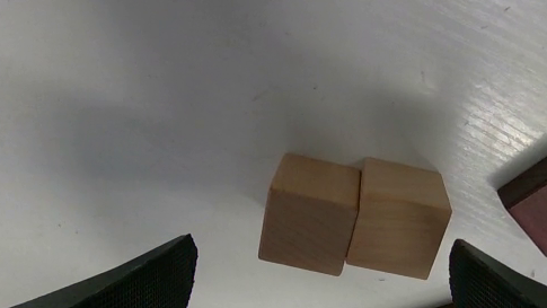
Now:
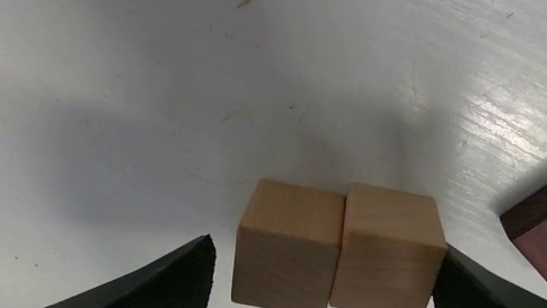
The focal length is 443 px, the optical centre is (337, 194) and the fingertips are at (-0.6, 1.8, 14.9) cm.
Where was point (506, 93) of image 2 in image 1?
[504, 77]
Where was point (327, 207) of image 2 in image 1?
[345, 177]
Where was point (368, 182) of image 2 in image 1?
[381, 157]
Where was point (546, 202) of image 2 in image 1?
[538, 175]
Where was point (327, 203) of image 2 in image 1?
[345, 174]
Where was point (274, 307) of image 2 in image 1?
[296, 264]
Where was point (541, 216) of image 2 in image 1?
[534, 186]
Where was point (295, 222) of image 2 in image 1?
[318, 187]
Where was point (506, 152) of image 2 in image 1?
[503, 132]
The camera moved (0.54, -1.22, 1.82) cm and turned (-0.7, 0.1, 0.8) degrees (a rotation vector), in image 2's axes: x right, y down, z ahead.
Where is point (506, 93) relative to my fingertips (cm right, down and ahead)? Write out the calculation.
Match in image 1: (504, 77)
Lens distortion: small
With the camera's turn undone = (504, 77) rotated by (0.7, -0.1, -0.8) degrees = (502, 69)
Disparity in y = 69 − 93 = -24 px
Pixels from centre = 69 − 194 = -125 px
Depth = (focal length × move down − pixels from centre × move ahead) / disparity = (443 × (-1.22) − (-125) × 1.82) / (-24) = (-540.46 − (-227.5)) / (-24) = -312.96 / (-24) = 13.0 cm
Right of the camera = (x − centre x) × depth / focal length = (506 − 337) × 13.0 / 443 = 5.0 cm
Down from the camera = (y − centre y) × depth / focal length = (93 − 194) × 13.0 / 443 = -3.0 cm
From the fingertips = (right, down, depth) − fingertips = (5.0, -3.0, 13.0) − (-0.6, 1.8, 14.9) = (5.6, -4.8, -1.9) cm
If I closed now, would that point be between the fingertips? no
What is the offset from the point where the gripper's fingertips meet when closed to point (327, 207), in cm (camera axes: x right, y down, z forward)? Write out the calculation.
Match in image 1: (345, 177)
Lens distortion: small
With the camera's turn undone = (345, 177) rotated by (0.7, -0.1, -0.8) degrees = (344, 171)
Disparity in y = 171 − 207 = -36 px
Pixels from centre = 171 − 194 = -23 px
Depth = (focal length × move down − pixels from centre × move ahead) / disparity = (443 × (-1.22) − (-23) × 1.82) / (-36) = (-540.46 − (-41.86)) / (-36) = -498.6 / (-36) = 13.9 cm
Right of the camera = (x − centre x) × depth / focal length = (327 − 337) × 13.9 / 443 = -0.3 cm
Down from the camera = (y − centre y) × depth / focal length = (207 − 194) × 13.9 / 443 = 0.4 cm
From the fingertips = (right, down, depth) − fingertips = (-0.3, 0.4, 13.9) − (-0.6, 1.8, 14.9) = (0.3, -1.4, -1.0) cm
If I closed now, would that point be between the fingertips? maybe
